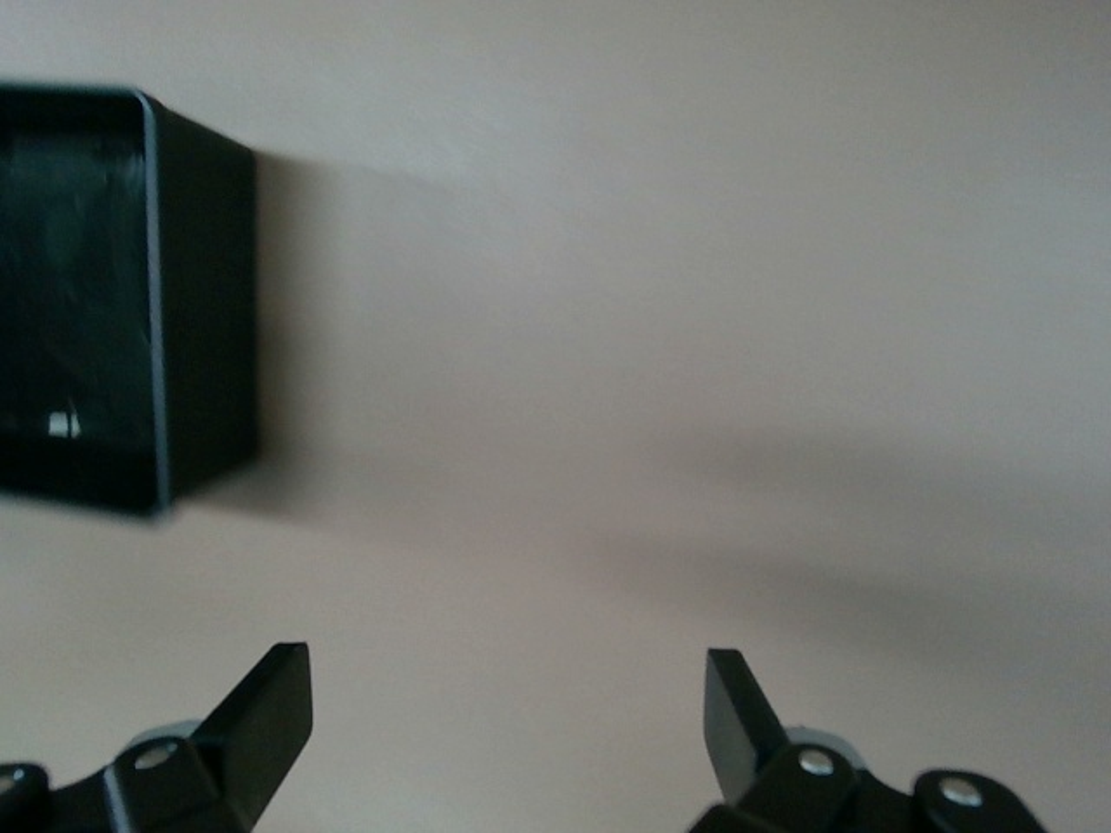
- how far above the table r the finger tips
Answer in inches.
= 11.3
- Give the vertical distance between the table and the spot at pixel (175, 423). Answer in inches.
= 3.4
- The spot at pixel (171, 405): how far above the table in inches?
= 3.5
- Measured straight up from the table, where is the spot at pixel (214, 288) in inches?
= 1.8
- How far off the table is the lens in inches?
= 17.0
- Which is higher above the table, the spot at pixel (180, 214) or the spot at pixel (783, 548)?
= spot at pixel (180, 214)
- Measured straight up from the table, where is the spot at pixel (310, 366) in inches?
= 0.0
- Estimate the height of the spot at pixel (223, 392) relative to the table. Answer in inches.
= 1.4
